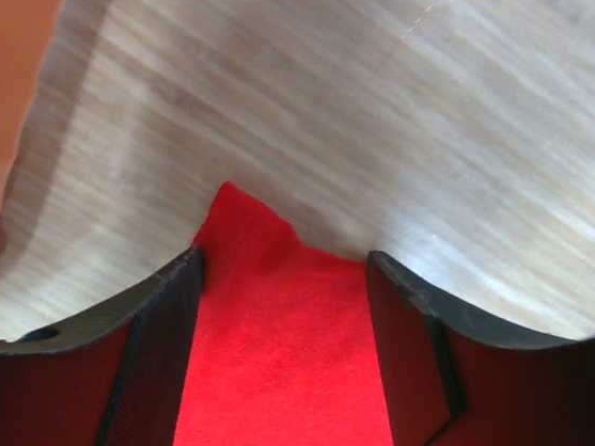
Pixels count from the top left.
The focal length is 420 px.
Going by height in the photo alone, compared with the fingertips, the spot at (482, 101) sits higher.
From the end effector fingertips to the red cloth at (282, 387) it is 5.6 centimetres.
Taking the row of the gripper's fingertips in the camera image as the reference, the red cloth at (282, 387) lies below it.
